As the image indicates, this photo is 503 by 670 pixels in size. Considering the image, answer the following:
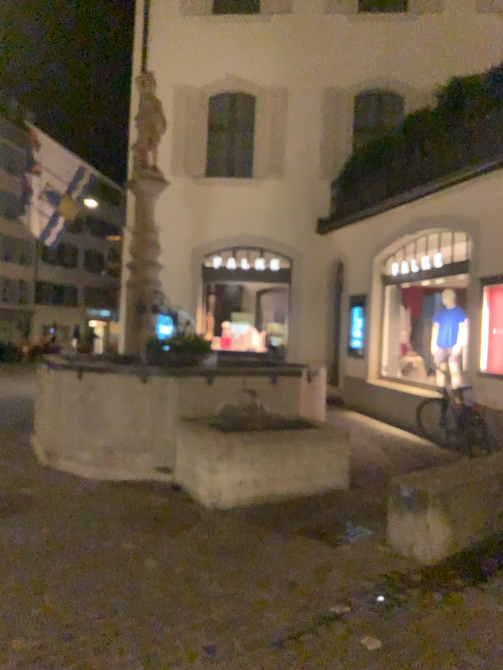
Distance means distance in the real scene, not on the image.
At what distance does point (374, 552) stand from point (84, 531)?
207 cm

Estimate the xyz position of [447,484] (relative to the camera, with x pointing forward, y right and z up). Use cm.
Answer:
(394, 137, -109)

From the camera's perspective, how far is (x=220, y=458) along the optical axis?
15.7 ft

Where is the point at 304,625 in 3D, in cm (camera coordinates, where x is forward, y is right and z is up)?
(296, 28, -155)

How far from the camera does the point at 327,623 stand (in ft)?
9.79

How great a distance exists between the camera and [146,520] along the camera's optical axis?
4.32 m

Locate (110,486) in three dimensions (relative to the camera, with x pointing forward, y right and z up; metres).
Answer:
(4.93, -1.22, -1.38)

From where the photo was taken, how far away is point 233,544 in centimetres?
400

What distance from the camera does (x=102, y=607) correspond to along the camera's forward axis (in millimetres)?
3113

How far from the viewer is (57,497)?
15.3 feet

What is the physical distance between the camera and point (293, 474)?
16.4 ft

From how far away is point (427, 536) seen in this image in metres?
3.76

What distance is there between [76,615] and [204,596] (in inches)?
27.6

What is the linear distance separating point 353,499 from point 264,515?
85 centimetres

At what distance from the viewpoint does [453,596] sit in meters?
3.30
